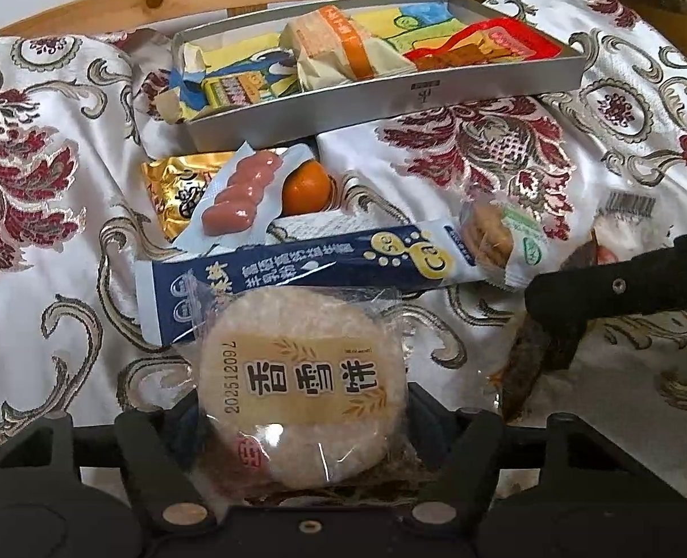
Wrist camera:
Operator: Length of the straight line joining point 295,435 and point 48,474, in centimetres? A rough figure will do. Spell it out.
Robot: Eight centimetres
Operator: Quick one: point 317,202 or point 423,21, which is farther out from the camera?
Robot: Point 423,21
Operator: In terms of distance to the camera, which is greater: point 161,182 or point 119,17?
Robot: Point 119,17
Operator: Distance of point 48,474 from the lens, in centimetres? A rough figure will do. Spell it out.
Robot: Six centimetres
Operator: How far is point 161,182 away from point 423,21, in centimetres? A rough figure will do. Spell it out.
Robot: Thirty-nine centimetres
